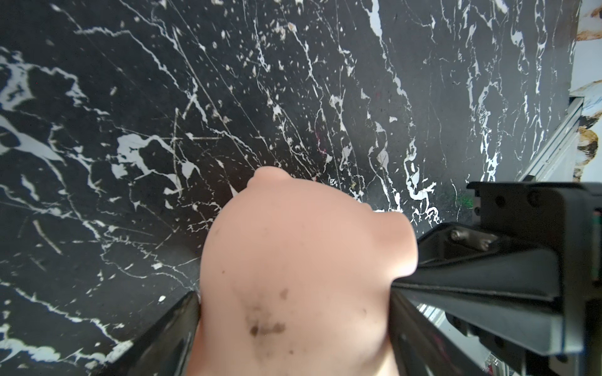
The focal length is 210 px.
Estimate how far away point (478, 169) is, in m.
0.298
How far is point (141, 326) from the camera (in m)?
0.141
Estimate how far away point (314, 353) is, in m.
0.072
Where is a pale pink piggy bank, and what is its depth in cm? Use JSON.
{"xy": [304, 257], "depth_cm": 7.7}
